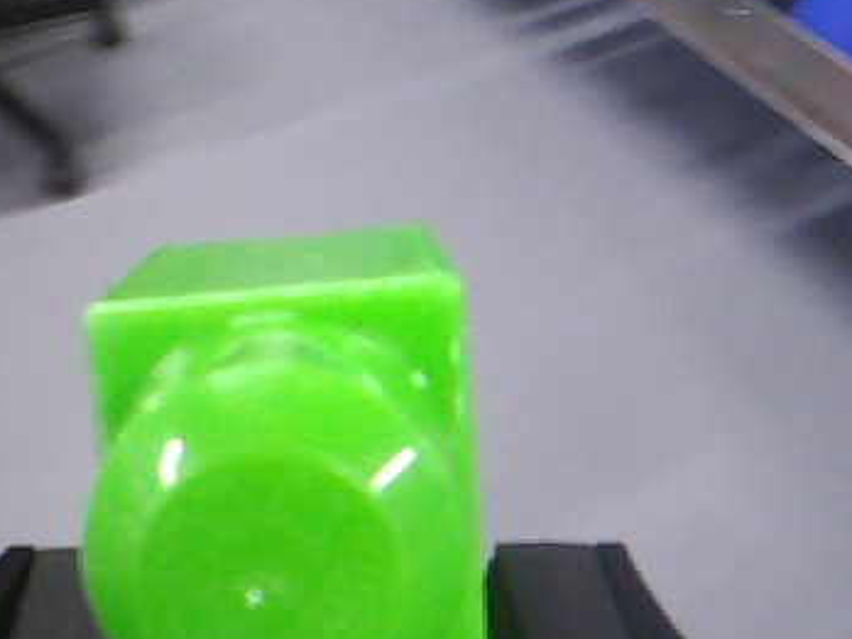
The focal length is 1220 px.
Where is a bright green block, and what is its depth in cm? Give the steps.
Pixel: (282, 544)
Opposite edges: (91, 597), (482, 566)
Span in pixels = sqrt((482 - 91)**2 + (597 - 566)**2) = 392 px
Actual span ~ 3.1 cm
Distance = focal length * actual span / span in pixels = 1220 * 3.1 / 392 = 9.6 cm
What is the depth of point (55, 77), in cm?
203.4
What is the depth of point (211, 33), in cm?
212.3
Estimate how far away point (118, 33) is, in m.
2.086
